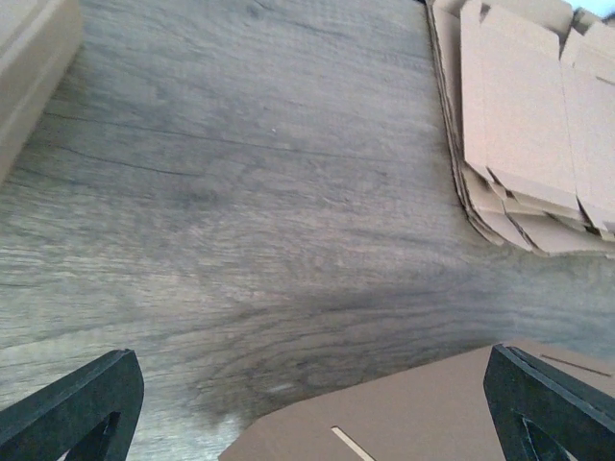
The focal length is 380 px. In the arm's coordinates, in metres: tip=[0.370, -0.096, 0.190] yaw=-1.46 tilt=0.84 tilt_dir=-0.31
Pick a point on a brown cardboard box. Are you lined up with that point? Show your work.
Brown cardboard box: pixel (39, 29)
Spot straight below the gripper: (203, 360)
Gap right in the picture ≈ -0.110 m
Gap up in the picture ≈ 0.171 m
Picture right, in the arm's axes = (cos(yaw), sin(yaw)) = (cos(-1.46), sin(-1.46)) = (0.111, -0.994)
Picture up, in the arm's axes = (-sin(yaw), cos(yaw)) = (0.994, 0.111)
Move = gap right * picture right + gap up * picture up = -0.110 * (0.111, -0.994) + 0.171 * (0.994, 0.111) = (0.158, 0.128) m
Goal = tip + move = (0.370, -0.096) + (0.158, 0.128) = (0.528, 0.032) m
Distance to move = sqrt(0.158^2 + 0.128^2) = 0.203 m
Lined up (within 0.02 m)? 0.203 >= 0.02, so no
